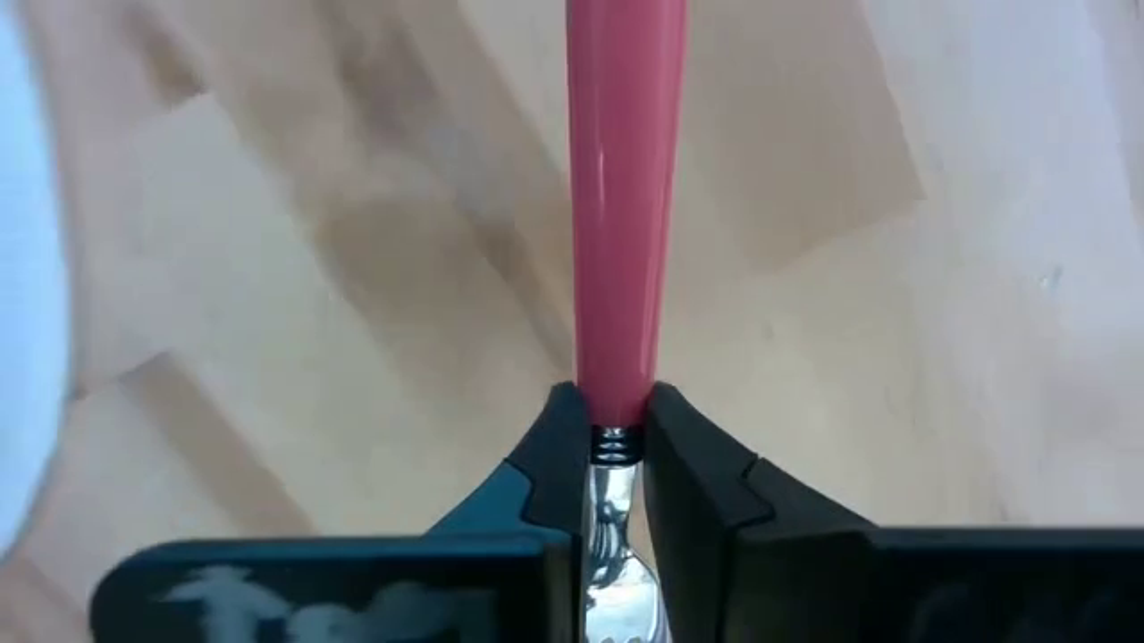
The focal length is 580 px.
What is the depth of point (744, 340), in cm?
14.5
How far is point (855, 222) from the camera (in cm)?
13.7
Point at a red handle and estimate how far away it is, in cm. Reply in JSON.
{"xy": [626, 33], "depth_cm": 8.0}
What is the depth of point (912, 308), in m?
0.143
